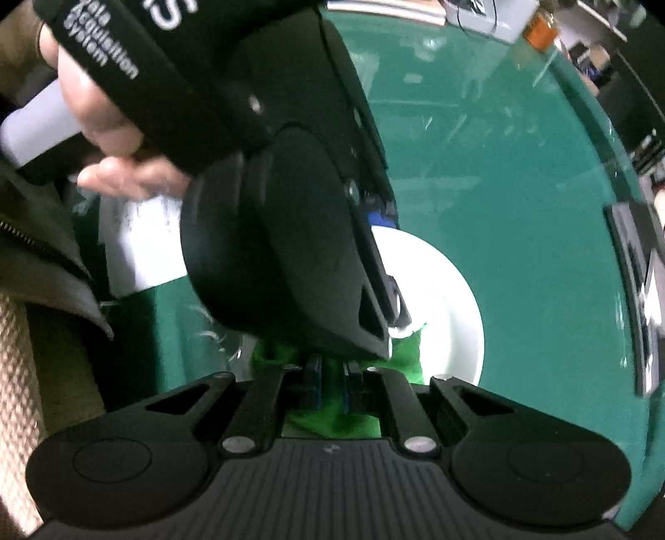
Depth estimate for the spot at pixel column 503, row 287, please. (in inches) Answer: 6.7 in from the camera.
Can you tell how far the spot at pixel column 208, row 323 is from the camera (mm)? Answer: 154 mm or so.
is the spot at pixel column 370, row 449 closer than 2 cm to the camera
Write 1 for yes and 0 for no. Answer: 0
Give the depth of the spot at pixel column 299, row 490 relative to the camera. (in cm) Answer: 4.2 cm or so.
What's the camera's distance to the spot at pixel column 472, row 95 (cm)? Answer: It's about 20.3 cm away.
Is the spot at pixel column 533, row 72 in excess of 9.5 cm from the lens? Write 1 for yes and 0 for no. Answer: 1
